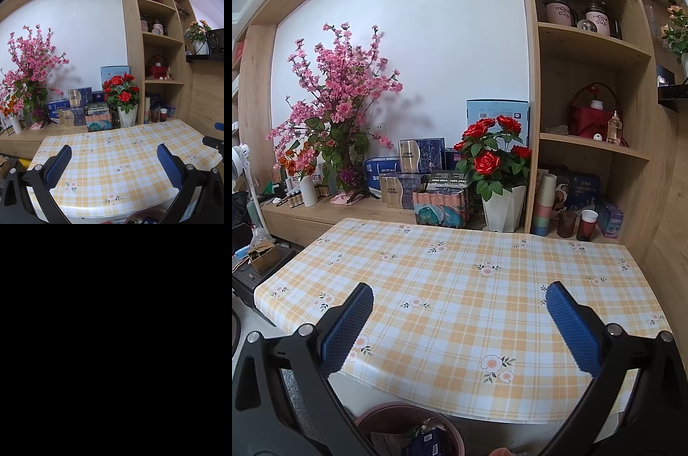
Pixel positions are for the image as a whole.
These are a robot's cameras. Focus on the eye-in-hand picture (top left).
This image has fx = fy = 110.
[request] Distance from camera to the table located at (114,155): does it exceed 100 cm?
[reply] no
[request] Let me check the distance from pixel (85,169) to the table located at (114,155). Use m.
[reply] About 0.177 m apart.
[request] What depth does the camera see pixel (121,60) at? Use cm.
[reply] 98.2 cm, roughly.
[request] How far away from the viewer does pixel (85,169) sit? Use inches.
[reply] 17.5 in.
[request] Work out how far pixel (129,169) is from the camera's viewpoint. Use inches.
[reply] Pixel (129,169) sits about 17.3 in away.
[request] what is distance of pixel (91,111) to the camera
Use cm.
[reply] Maybe 88.8 cm.
